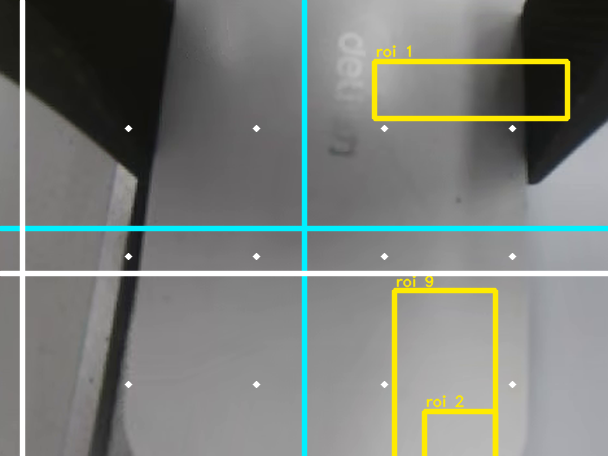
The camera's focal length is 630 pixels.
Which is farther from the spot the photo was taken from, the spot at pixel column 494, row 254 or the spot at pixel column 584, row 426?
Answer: spot at pixel column 584, row 426
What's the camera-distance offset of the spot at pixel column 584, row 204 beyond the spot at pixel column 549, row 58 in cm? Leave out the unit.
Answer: 5.7
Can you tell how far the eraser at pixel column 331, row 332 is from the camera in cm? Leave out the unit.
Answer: 9.7
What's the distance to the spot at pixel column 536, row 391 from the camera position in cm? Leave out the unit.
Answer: 13.3
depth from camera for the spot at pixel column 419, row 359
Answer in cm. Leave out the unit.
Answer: 9.5
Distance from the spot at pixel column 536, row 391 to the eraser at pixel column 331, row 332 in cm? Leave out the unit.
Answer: 6.1
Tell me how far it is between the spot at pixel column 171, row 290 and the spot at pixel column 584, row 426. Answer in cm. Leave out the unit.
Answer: 9.2
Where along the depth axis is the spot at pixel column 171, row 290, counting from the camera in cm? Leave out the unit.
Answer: 10.0
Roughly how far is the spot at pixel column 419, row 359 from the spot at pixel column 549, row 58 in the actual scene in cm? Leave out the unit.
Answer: 4.8
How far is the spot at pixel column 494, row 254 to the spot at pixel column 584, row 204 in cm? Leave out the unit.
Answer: 6.2
